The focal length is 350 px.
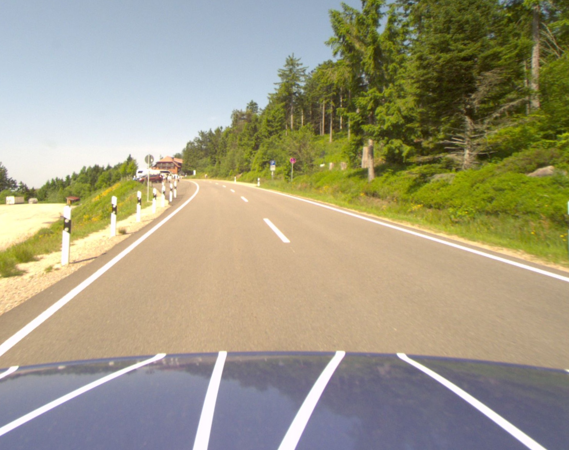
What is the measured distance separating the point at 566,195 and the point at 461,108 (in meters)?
5.65

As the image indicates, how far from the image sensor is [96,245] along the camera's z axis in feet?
27.2

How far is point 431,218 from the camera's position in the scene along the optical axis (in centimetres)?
1334

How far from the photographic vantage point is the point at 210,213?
47.9 ft

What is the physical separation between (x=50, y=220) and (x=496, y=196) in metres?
61.3

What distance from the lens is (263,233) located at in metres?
9.81

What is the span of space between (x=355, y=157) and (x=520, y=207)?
18.4 meters

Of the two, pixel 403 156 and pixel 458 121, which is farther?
pixel 403 156

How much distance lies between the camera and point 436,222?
13.0m

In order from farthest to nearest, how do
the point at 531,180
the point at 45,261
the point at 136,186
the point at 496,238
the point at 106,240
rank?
the point at 136,186
the point at 531,180
the point at 496,238
the point at 106,240
the point at 45,261

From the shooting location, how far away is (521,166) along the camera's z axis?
1118cm

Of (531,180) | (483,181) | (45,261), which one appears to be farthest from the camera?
(483,181)

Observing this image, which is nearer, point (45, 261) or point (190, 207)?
point (45, 261)

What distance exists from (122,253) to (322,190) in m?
20.8

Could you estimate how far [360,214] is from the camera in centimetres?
1463

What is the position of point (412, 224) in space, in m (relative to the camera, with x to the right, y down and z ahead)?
(3.81, -0.09, 11.74)

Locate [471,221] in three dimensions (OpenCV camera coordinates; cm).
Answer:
(522, -18, 1123)

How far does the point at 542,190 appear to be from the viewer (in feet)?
33.1

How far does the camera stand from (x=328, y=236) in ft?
31.4

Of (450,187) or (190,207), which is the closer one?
(450,187)

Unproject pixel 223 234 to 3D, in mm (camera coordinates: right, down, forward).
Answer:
(-1734, 253, 9599)

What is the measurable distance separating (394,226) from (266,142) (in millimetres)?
65215

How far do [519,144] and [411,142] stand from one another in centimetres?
432
